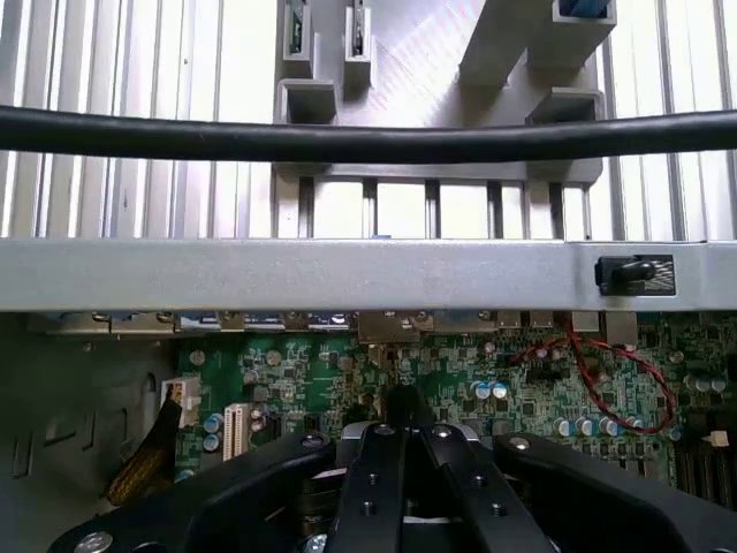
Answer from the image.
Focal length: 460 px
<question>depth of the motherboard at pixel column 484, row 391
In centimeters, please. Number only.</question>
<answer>24.4</answer>
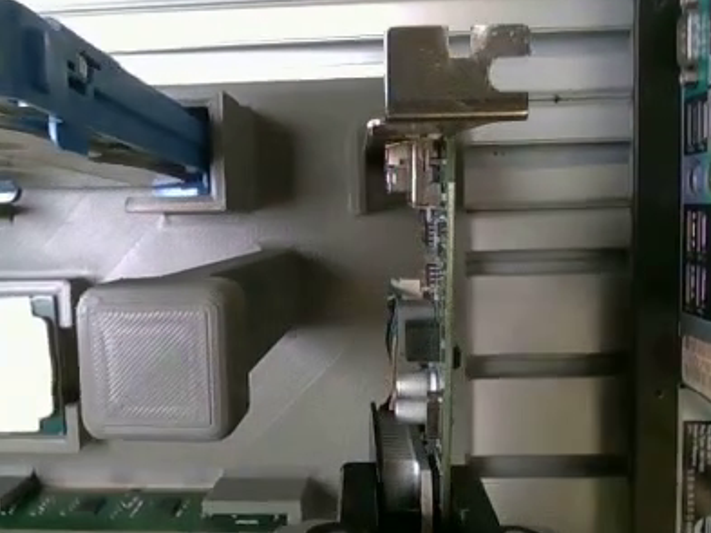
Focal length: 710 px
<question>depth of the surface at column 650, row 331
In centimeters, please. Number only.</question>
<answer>25.0</answer>
